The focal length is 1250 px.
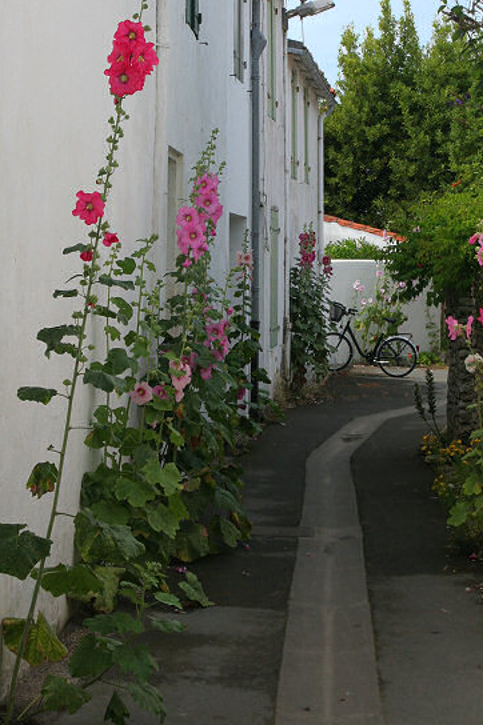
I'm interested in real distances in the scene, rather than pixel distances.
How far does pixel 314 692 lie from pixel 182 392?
204cm

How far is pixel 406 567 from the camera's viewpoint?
7.49 meters

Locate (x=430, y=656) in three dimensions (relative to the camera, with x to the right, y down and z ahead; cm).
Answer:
(85, 132, 564)

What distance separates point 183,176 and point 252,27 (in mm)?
5281

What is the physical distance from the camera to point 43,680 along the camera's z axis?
5.06 meters

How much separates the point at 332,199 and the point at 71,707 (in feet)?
110

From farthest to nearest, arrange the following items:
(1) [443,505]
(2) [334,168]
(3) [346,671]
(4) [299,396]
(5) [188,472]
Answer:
(2) [334,168] > (4) [299,396] > (1) [443,505] > (5) [188,472] > (3) [346,671]

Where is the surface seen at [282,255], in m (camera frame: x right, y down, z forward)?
(0.57, -1.50, 17.50)

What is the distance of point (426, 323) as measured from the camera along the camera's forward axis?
25.9 metres

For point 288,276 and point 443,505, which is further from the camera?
point 288,276

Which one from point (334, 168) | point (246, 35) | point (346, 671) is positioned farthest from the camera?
point (334, 168)

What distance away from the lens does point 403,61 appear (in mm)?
37641

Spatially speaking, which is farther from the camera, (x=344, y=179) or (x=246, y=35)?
(x=344, y=179)

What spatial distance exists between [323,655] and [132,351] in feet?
5.57

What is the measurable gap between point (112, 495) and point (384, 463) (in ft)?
20.2

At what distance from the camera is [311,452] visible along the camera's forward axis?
12.7m

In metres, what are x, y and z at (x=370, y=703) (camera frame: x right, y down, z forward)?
(0.52, 1.37, 5.05)

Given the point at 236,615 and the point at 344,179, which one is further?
the point at 344,179

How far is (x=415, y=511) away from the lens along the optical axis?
925cm

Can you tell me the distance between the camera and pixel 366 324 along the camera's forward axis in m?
24.5

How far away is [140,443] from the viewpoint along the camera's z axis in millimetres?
6189

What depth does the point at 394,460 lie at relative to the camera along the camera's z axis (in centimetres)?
1198

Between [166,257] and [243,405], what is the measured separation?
4.96ft
